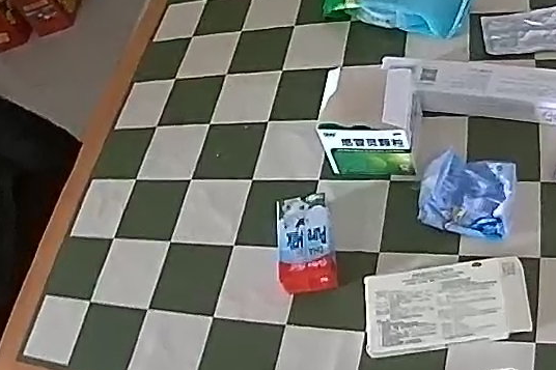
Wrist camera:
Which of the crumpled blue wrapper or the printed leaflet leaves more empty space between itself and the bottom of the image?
the crumpled blue wrapper
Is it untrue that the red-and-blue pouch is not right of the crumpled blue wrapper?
no
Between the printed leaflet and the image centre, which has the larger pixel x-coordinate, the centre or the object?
the object
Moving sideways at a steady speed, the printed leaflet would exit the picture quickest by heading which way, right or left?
right
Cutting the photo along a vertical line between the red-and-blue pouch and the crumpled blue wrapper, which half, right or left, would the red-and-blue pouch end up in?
left
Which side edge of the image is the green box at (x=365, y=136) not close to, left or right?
left
